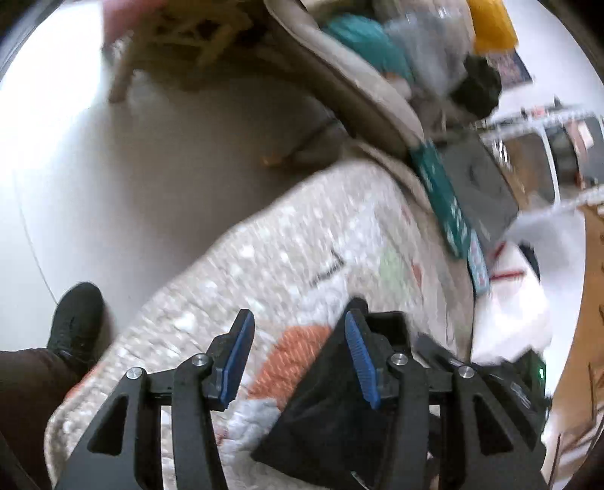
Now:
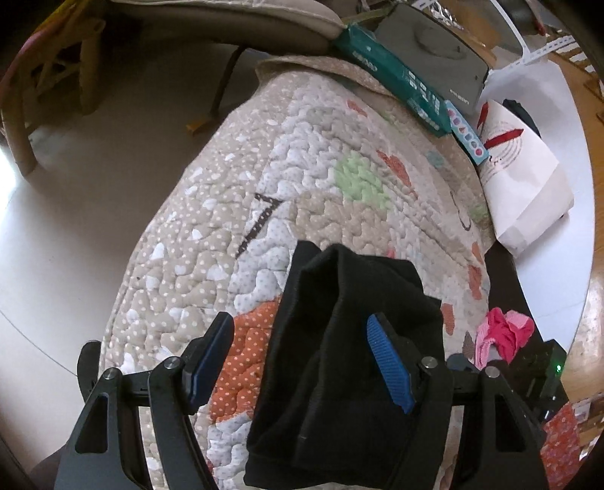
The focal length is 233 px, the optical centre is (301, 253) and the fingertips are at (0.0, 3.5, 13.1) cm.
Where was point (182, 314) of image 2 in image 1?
[256, 306]
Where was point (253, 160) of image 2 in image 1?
[334, 223]
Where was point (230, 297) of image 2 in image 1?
[296, 310]
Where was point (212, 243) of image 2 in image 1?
[295, 267]
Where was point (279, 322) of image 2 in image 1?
[326, 345]
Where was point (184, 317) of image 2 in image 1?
[258, 308]
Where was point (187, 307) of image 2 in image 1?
[263, 303]
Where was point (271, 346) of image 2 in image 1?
[313, 359]
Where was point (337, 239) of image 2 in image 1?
[369, 307]
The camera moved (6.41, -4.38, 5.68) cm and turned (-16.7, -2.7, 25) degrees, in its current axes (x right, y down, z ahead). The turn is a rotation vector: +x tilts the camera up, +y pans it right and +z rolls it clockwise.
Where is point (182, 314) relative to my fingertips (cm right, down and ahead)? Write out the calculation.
Same point in image 1: (256, 306)
Lens distortion: too large to triangulate
Depth ≈ 14.2 cm
Right of the camera ≈ -8.2 cm
Down from the camera ≈ 4.2 cm
From the fingertips = (right, down, depth) − fingertips = (-8.2, 4.2, 14.2) − (0.0, 3.5, 13.1) = (-8.2, 0.7, 1.1) cm
Between the fingers? no
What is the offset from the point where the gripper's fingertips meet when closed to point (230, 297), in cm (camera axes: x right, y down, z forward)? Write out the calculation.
Same point in image 1: (296, 310)
Lens distortion: small
Corrected for the turn = (296, 310) rotated by (16.7, 2.7, -25) degrees = (316, 238)
Shift in x = 316 − 230 = 86 px
Pixels from centre = 316 − 301 = 15 px
Depth = (focal length × move right − pixels from centre × move ahead) / shift = (233 × 6.41 − 15 × 5.68) / 86 = (1493.53 − 85.2) / 86 = 1408.33 / 86 = 16.4 cm
Right of the camera ≈ -5.2 cm
Down from the camera ≈ 3.2 cm
From the fingertips = (right, down, depth) − fingertips = (-5.2, 3.2, 16.4) − (0.0, 3.5, 13.1) = (-5.2, -0.3, 3.3) cm
Between the fingers? no
